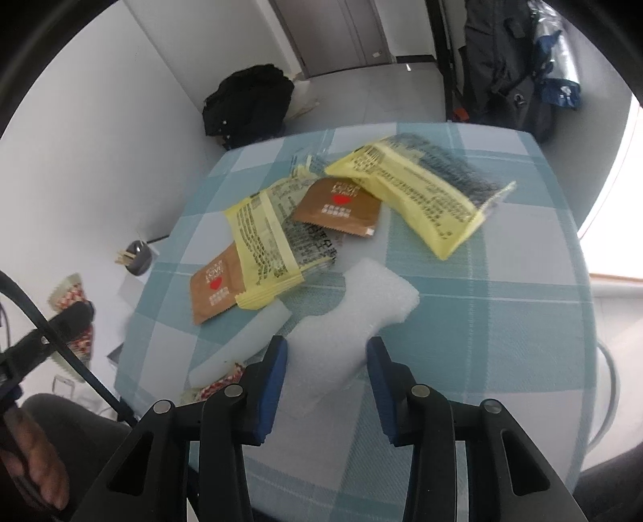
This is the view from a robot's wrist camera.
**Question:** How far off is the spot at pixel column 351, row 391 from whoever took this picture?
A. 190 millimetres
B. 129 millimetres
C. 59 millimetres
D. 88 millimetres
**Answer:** B. 129 millimetres

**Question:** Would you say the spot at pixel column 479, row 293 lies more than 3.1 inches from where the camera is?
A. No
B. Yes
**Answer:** B. Yes

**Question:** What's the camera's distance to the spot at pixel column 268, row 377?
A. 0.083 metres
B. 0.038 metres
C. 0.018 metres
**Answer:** A. 0.083 metres

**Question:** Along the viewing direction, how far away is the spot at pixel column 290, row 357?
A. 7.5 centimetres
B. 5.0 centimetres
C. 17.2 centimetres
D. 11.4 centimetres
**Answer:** D. 11.4 centimetres

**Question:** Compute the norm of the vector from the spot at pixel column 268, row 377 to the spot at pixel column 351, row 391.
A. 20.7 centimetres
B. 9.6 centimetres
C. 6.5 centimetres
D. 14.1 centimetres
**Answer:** C. 6.5 centimetres

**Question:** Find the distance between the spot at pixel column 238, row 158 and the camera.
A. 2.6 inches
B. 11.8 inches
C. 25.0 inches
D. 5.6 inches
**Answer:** B. 11.8 inches

